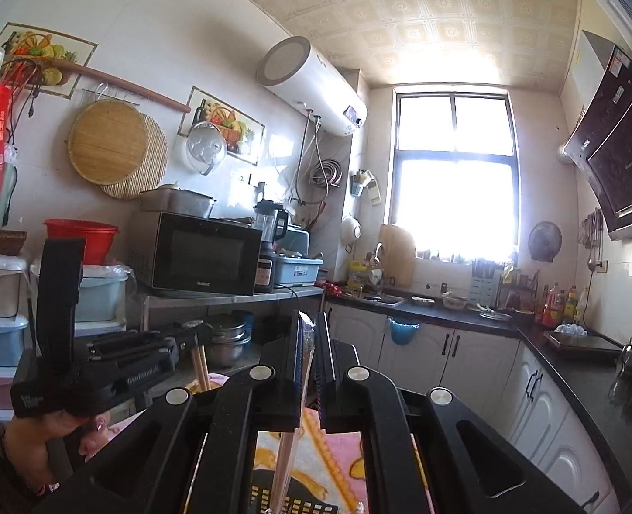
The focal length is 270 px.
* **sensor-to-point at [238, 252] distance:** 964mm.
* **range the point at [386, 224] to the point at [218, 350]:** 1614mm.
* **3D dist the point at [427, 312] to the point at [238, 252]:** 1122mm.
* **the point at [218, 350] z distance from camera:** 1056mm.
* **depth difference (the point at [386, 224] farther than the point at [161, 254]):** 1345mm.
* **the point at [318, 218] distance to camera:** 2070mm.
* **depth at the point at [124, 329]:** 713mm.
